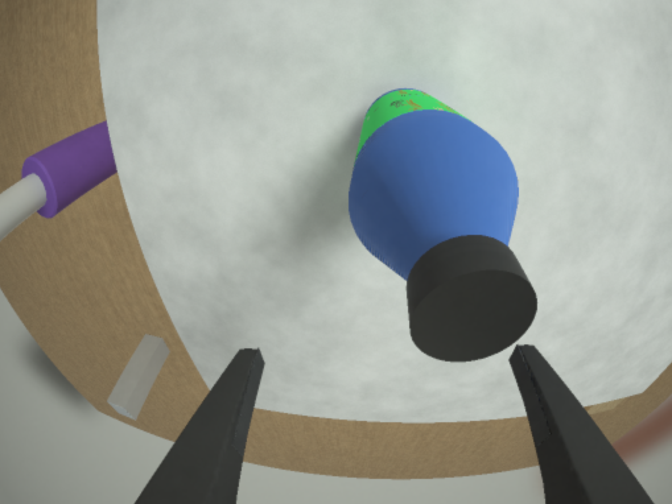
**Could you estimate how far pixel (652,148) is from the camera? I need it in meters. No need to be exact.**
~0.18 m.

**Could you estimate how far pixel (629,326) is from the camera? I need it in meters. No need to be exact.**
~0.31 m.

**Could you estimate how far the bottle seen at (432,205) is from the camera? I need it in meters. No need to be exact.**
~0.08 m.

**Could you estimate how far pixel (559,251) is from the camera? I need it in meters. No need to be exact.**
~0.26 m.

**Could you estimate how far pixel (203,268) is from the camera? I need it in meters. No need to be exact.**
~0.32 m.

